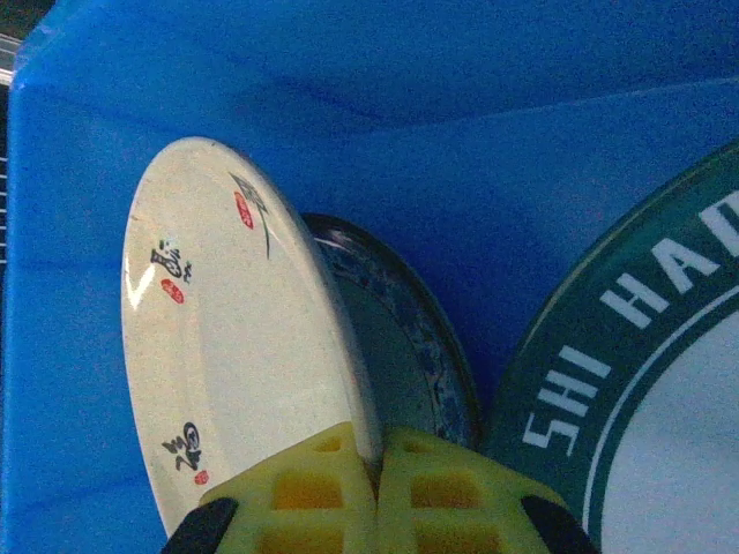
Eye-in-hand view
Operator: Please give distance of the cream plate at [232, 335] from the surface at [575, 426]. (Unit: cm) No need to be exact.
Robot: 11cm
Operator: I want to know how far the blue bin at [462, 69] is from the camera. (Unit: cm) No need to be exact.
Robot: 11cm
